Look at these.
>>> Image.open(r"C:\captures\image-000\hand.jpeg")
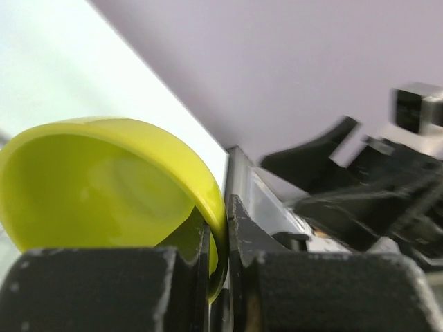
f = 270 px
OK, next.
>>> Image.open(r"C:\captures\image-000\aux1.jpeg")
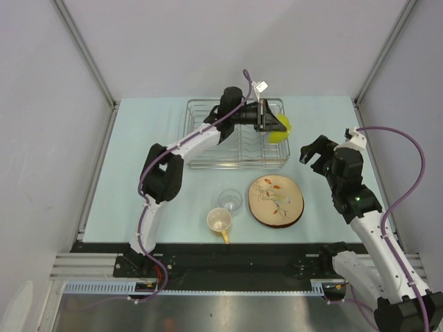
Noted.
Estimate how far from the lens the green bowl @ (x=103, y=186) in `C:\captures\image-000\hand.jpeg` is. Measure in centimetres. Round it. 16
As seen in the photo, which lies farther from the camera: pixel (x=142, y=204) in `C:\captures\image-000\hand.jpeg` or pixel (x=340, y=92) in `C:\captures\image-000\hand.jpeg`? pixel (x=340, y=92) in `C:\captures\image-000\hand.jpeg`
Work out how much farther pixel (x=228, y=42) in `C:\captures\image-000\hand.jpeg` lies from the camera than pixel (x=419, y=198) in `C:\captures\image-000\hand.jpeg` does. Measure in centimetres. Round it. 32
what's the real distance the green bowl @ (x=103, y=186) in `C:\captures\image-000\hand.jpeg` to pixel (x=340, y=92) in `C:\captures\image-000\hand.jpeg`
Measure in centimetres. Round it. 58
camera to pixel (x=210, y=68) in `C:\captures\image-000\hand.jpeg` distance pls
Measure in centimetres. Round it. 58
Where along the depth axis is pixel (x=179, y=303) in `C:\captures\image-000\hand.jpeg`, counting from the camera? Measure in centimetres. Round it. 4
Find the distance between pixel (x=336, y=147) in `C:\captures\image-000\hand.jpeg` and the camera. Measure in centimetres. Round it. 31
